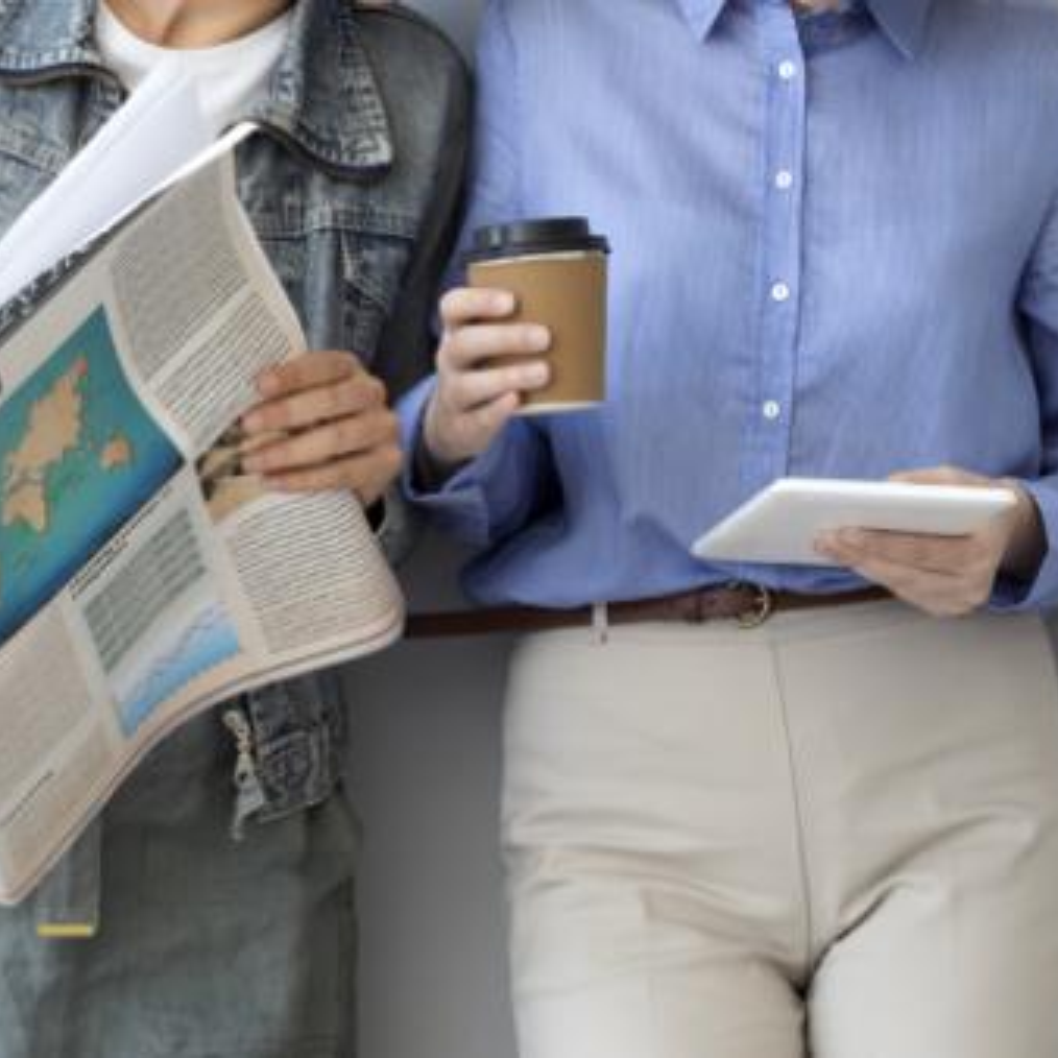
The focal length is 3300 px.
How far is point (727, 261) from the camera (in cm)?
206.1
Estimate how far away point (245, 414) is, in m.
1.91
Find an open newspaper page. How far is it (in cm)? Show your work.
Location: (111, 521)
Edge pixels: (17, 896), (223, 151)
Apparent span = sqrt((223 - 17)^2 + (896 - 151)^2) = 773 px
Actual span ≈ 43.4 cm
Depth = focal length * actual span / apparent span = 3300 * 43.4 / 773 = 185.3 cm
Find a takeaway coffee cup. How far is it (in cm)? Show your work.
Location: (552, 298)
Edge pixels: (524, 220), (593, 405)
Apparent span = sqrt((593 - 524)^2 + (405 - 220)^2) = 197 px
Actual span ≈ 11.2 cm
Depth = focal length * actual span / apparent span = 3300 * 11.2 / 197 = 187.6 cm
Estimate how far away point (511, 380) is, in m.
1.90
